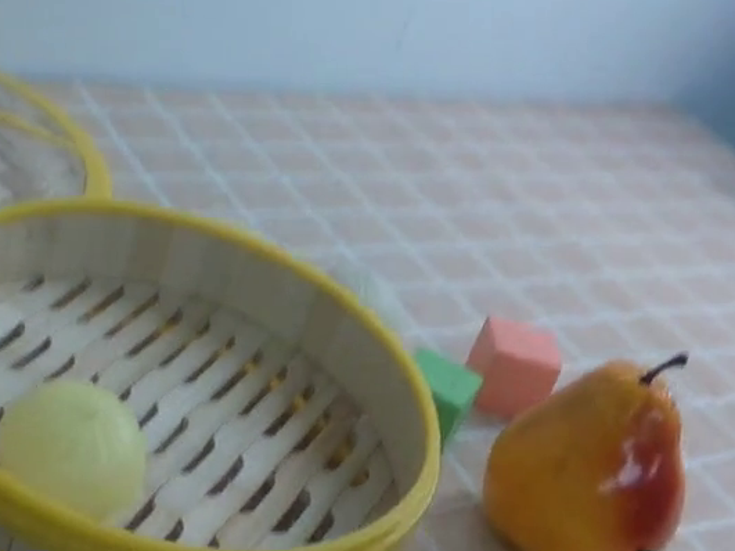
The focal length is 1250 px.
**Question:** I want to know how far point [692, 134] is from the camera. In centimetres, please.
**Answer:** I'd estimate 115.4cm.

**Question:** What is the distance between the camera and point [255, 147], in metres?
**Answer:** Roughly 0.822m.

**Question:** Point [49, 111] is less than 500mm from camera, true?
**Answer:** No

